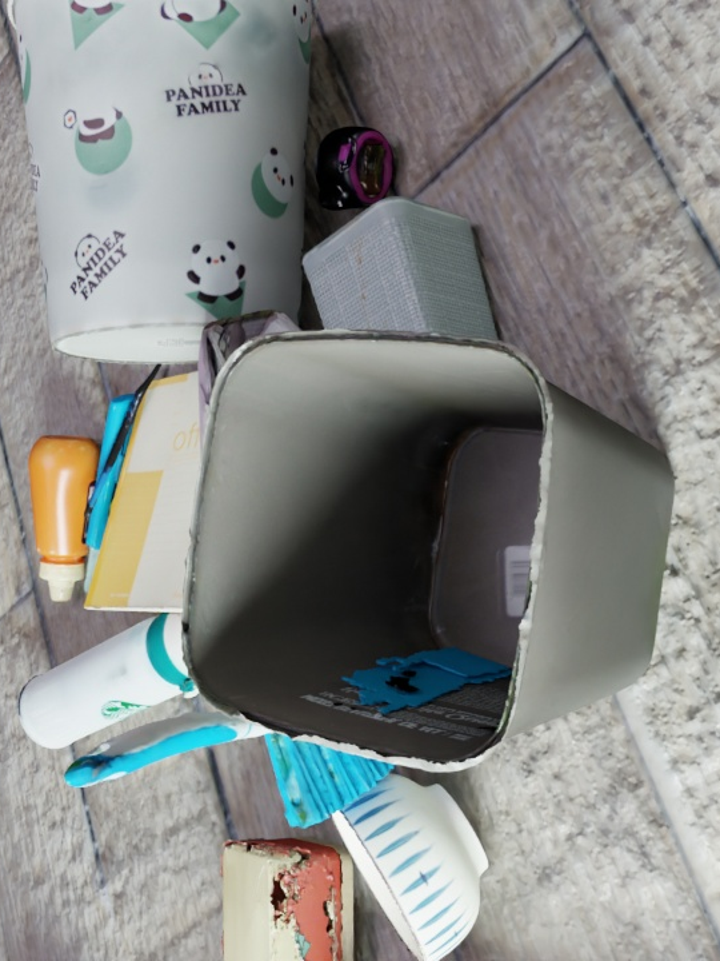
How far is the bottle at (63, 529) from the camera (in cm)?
109.9
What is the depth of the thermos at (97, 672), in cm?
100.1
